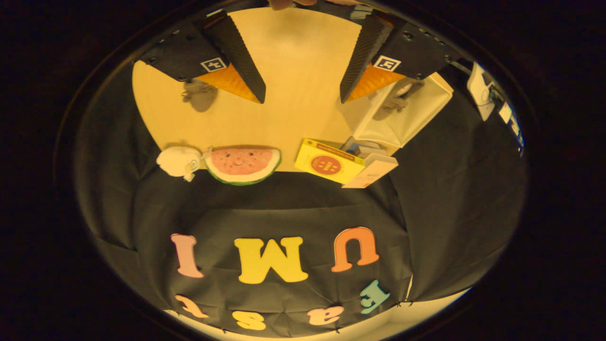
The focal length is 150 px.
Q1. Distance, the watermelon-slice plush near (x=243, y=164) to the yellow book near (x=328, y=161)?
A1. Roughly 12.5 inches.

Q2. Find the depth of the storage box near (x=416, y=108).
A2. It's 12.1 inches away.

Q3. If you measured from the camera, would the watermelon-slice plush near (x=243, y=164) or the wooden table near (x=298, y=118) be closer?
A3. The wooden table sits closer.

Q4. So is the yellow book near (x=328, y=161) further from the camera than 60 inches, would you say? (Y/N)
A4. N

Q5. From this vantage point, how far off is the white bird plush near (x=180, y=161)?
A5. The camera is 17.8 inches from the white bird plush near (x=180, y=161).

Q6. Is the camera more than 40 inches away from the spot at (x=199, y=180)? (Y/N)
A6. N

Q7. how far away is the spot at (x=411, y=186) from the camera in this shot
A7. Around 33.5 inches.

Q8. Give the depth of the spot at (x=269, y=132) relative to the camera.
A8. 20.1 inches.

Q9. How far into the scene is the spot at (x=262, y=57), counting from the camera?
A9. 9.7 inches from the camera.

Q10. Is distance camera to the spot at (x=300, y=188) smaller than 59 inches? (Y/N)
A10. Y

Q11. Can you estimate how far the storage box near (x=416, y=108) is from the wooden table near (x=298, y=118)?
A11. Looks like 14.8 inches.

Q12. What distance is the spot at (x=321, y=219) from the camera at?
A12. Somewhere near 31.6 inches.

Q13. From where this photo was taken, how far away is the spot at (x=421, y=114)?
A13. Its depth is about 11.8 inches.

